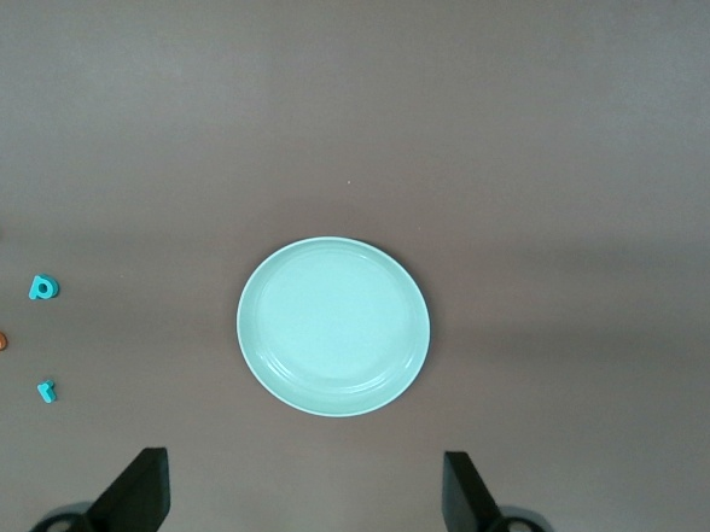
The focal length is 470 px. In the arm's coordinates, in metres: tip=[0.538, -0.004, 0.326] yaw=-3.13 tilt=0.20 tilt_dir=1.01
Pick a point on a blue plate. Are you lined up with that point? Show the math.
Blue plate: at (333, 320)
Where the gripper would land: (362, 261)
Error right in the image ≈ -0.030 m
Error up in the image ≈ -0.065 m
Image right, in the arm's axes = (cos(yaw), sin(yaw)) = (cos(-3.13), sin(-3.13)) = (-1.000, -0.012)
Image up, in the arm's axes = (-sin(yaw), cos(yaw)) = (0.012, -1.000)
Move = error right × image right + error up × image up = -0.030 × (-1.000, -0.012) + (-0.065) × (0.012, -1.000) = (0.029, 0.065) m
Goal = tip + move = (0.538, -0.004) + (0.029, 0.065) = (0.567, 0.061) m
Length of the move = √(0.029² + 0.065²) = 0.071 m
Lined up (within 0.02 m)? 0.071 ≥ 0.02, so no
